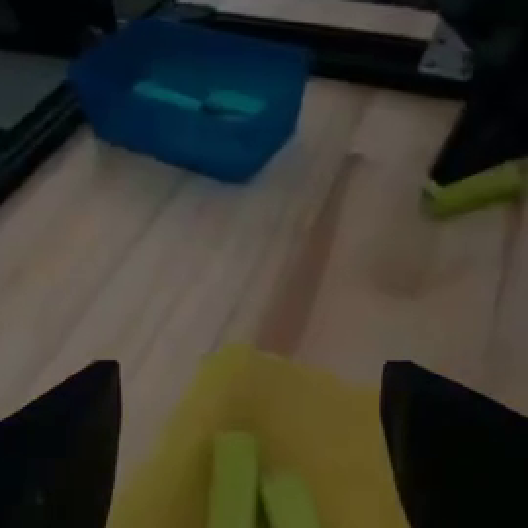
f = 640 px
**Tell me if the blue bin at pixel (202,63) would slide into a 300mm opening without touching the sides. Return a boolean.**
true

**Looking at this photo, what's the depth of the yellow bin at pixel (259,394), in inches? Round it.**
14in

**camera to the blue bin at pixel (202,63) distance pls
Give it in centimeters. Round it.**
60cm

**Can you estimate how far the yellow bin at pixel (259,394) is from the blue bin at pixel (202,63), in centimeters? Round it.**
37cm

